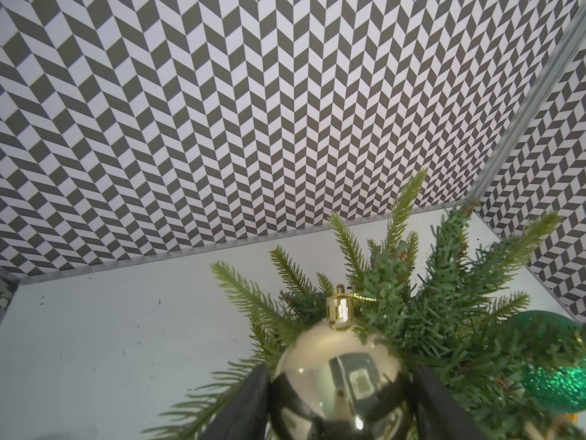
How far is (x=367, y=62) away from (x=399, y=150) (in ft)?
0.681

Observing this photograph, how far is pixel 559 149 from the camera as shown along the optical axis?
1.707ft

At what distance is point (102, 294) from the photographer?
1.773 feet

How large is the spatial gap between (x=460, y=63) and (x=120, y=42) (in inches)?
21.94

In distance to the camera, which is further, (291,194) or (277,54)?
(291,194)

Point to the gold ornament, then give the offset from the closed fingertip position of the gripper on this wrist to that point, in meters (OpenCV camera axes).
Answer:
[341, 381], offset (0.003, -0.006, -0.016)

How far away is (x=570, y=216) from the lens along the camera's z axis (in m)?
0.511

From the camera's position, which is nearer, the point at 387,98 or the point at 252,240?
the point at 387,98

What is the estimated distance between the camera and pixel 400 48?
1.353 feet

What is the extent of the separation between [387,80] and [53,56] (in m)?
0.486

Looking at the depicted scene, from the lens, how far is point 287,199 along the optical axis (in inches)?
23.15

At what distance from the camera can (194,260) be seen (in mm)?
597

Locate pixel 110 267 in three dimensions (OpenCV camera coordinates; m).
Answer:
(-0.394, 0.101, 0.592)

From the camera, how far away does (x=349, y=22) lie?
0.379 metres

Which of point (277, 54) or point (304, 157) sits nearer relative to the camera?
point (277, 54)

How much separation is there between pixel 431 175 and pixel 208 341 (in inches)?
25.32

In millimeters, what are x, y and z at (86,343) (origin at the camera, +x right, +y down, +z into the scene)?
(-358, 204, 476)

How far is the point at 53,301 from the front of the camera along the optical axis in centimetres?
53.2
